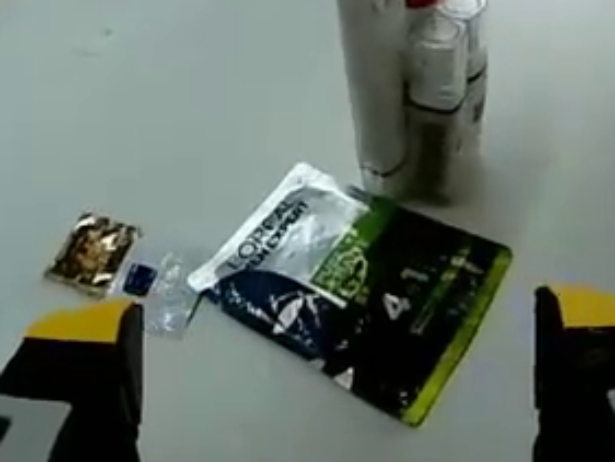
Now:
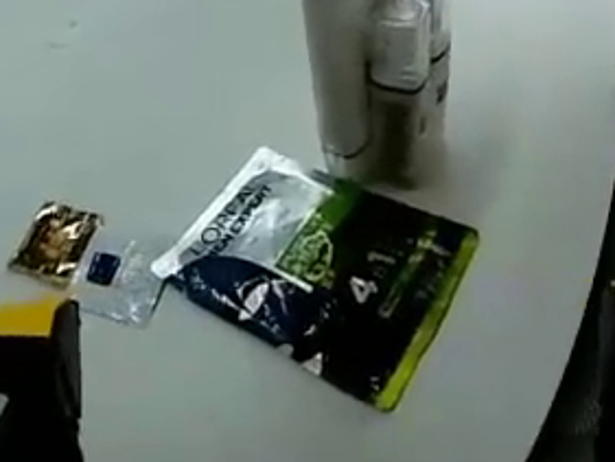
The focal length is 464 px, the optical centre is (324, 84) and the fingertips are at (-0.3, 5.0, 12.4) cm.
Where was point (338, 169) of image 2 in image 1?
[374, 186]
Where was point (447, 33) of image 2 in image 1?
[484, 52]
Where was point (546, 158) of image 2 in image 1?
[580, 176]
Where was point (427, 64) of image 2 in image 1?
[464, 84]
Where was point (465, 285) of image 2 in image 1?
[496, 303]
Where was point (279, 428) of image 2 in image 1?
[308, 439]
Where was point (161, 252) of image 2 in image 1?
[198, 265]
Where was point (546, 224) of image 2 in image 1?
[577, 242]
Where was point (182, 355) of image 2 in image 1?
[217, 366]
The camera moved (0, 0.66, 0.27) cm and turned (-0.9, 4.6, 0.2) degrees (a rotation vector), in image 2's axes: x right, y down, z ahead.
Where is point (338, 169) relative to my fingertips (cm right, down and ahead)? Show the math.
Match in image 1: (374, 186)
Lens distortion: small
Corrected for the turn = (374, 186) rotated by (0.9, -4.6, -0.2) degrees = (337, 178)
Disparity in y = 178 - 169 = 9 px, too small to triangulate
Depth ≈ 28.4 cm
Right of the camera = (x - centre x) × depth / focal length = (338 - 324) × 28.4 / 464 = 0.9 cm
Down from the camera = (y - centre y) × depth / focal length = (169 - 84) × 28.4 / 464 = 5.2 cm
Offset = (right, down, depth) - fingertips = (0.9, 5.2, 28.4) - (-0.3, 5.0, 12.4) = (1.2, 0.2, 16.0) cm
Between the fingers? no
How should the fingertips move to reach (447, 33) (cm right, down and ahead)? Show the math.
Match in image 1: (484, 52)
Lens distortion: small
Corrected for the turn = (484, 52) rotated by (0.9, -4.6, -0.2) degrees = (443, 45)
Disparity in y = 45 - 33 = 12 px
Pixels from centre = 45 - 84 = -39 px
Depth = (focal length × move down - pixels from centre × move ahead) / disparity = (464 × 0.66 - (-39) × 0.27) / 12 = (306.24 - (-10.53)) / 12 = 316.77 / 12 = 26.4 cm
Right of the camera ≈ 7.2 cm
Down from the camera ≈ -3.0 cm
Offset = (right, down, depth) - fingertips = (7.2, -3.0, 26.4) - (-0.3, 5.0, 12.4) = (7.5, -8.0, 14.0) cm
Between the fingers? no
